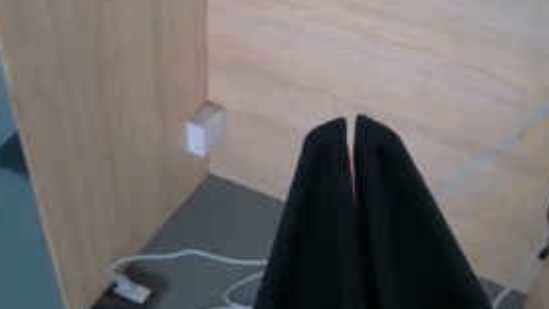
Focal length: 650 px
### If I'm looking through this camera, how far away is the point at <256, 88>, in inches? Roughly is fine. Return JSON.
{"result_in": 50}

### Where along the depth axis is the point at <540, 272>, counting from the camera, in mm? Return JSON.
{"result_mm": 1207}

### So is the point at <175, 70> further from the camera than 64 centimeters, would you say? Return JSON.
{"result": true}

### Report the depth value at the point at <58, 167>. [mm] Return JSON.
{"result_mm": 998}

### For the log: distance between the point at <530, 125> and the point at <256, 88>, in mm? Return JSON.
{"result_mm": 511}

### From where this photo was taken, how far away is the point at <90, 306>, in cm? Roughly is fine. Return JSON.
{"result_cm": 123}

